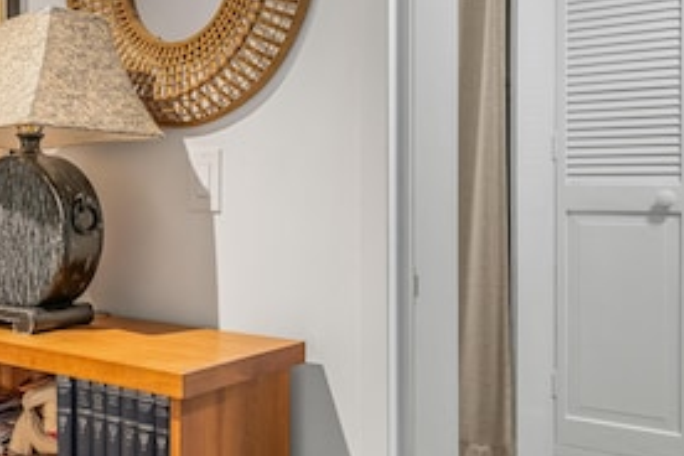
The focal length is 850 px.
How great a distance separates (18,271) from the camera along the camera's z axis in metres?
1.64

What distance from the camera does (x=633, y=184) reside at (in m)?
2.85

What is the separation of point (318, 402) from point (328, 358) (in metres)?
0.09

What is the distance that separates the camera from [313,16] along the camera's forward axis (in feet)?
5.33

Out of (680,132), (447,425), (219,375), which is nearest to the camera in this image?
(219,375)

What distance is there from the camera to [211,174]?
69.3 inches

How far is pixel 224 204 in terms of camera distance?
1751 millimetres

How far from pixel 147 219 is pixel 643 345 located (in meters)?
1.74

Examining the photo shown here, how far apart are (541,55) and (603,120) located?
0.97 ft

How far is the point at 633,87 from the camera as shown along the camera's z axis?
284 cm

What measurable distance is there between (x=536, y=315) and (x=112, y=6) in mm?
1689

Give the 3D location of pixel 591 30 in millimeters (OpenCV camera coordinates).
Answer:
(814, -651, 2908)

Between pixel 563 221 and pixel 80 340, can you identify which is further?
pixel 563 221

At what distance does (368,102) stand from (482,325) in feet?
4.27

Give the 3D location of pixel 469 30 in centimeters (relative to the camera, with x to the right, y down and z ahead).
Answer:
(39, -61, 270)

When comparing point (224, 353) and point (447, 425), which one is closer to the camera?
point (224, 353)

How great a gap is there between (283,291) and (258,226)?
5.6 inches

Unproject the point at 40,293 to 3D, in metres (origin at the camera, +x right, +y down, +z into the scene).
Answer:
(-0.59, 0.13, 1.61)

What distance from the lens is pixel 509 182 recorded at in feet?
8.84

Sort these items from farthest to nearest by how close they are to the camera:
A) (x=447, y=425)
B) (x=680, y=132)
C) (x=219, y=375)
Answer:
(x=680, y=132) → (x=447, y=425) → (x=219, y=375)

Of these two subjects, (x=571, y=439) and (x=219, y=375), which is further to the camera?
(x=571, y=439)

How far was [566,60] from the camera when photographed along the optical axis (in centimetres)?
295

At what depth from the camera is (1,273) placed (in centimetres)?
166
